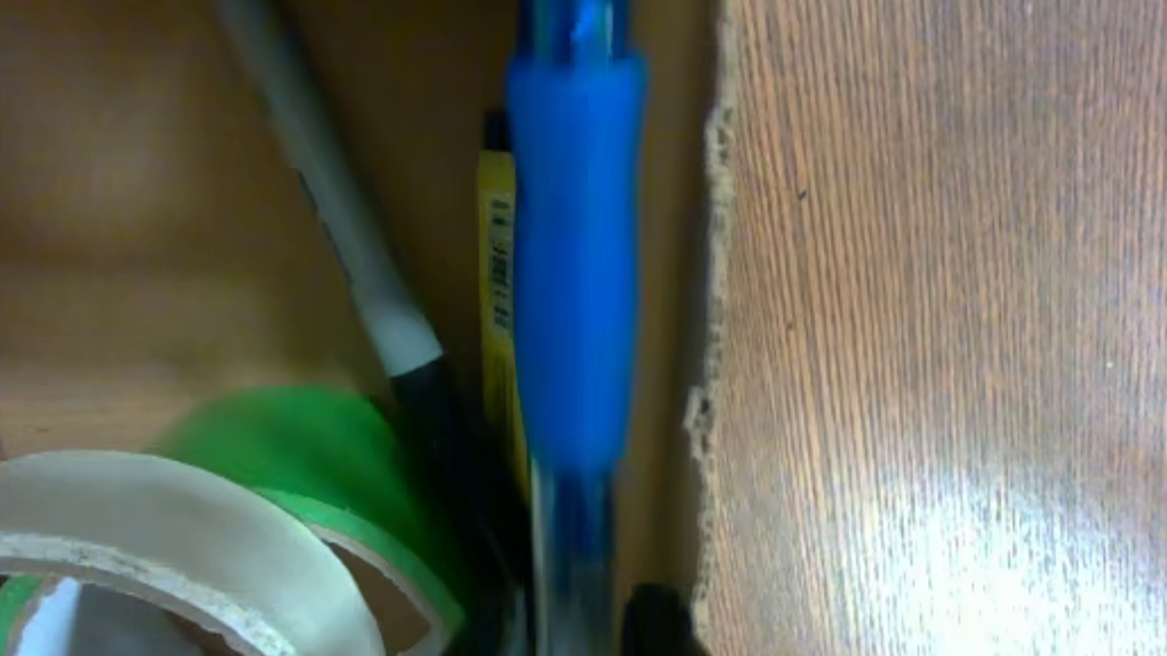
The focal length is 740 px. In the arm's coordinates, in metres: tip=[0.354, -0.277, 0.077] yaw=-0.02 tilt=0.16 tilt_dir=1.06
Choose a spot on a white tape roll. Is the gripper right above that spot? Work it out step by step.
White tape roll: at (126, 520)
Where the gripper would land: (560, 389)
Error right in the picture: about -0.065 m
Error up in the picture: about 0.006 m, after correcting for the viewing angle (in raw pixels, the point is below the landing spot)
Picture right, in the arm's axes = (cos(yaw), sin(yaw)) = (cos(-0.02), sin(-0.02)) = (1.000, -0.020)
Picture up, in the arm's axes = (-sin(yaw), cos(yaw)) = (0.020, 1.000)
Move = error right * picture right + error up * picture up = -0.065 * (1.000, -0.020) + 0.006 * (0.020, 1.000) = (-0.065, 0.007) m
Target = tip + move = (0.354, -0.277) + (-0.065, 0.007) = (0.289, -0.270) m
Distance to move = sqrt((-0.065)^2 + 0.007^2) = 0.065 m
Lined up (within 0.02 m)? 0.065 >= 0.02, so no
